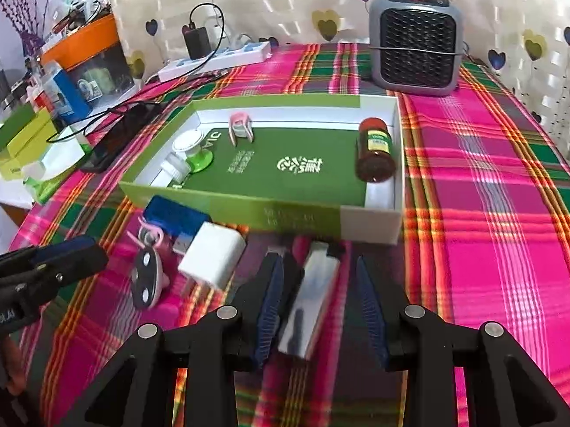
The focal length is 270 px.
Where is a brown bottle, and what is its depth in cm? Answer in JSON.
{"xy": [375, 151], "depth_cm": 19.2}
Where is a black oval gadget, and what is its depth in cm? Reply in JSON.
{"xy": [145, 278], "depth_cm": 14.9}
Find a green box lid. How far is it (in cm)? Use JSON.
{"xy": [276, 217], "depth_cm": 17.5}
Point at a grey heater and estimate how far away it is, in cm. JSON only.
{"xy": [418, 44], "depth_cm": 26.7}
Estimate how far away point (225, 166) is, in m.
0.25
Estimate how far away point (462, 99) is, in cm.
31.2
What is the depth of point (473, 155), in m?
0.23
